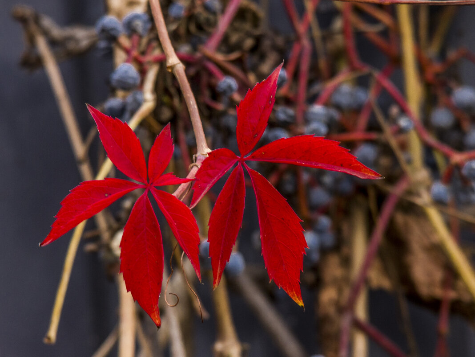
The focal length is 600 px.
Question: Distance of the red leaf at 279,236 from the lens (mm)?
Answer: 249

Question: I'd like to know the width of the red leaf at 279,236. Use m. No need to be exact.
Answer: 0.02

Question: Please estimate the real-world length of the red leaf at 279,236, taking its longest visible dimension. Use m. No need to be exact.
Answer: 0.06

